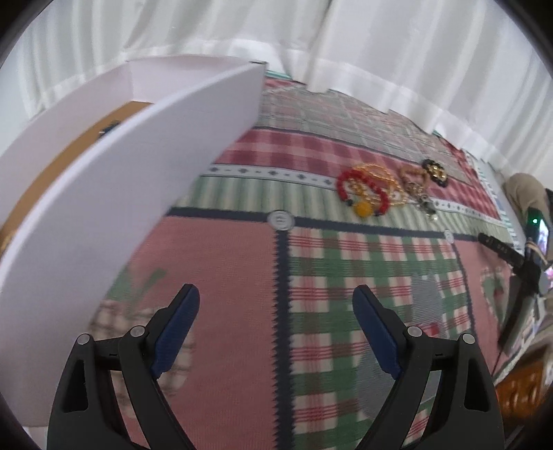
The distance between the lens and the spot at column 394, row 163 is 11.9 inches.
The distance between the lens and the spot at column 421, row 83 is 14.7 inches.
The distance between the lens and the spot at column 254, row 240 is 7.3 inches.
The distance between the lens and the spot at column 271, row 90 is 15.2 inches.
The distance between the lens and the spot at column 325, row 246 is 7.6 inches.
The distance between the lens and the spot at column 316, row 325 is 5.9 inches.
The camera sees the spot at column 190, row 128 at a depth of 6.4 inches.
